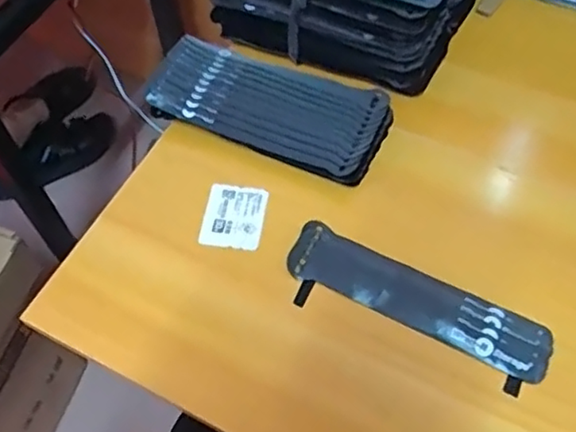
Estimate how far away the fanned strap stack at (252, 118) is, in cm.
54.4
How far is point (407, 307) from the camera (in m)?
0.455
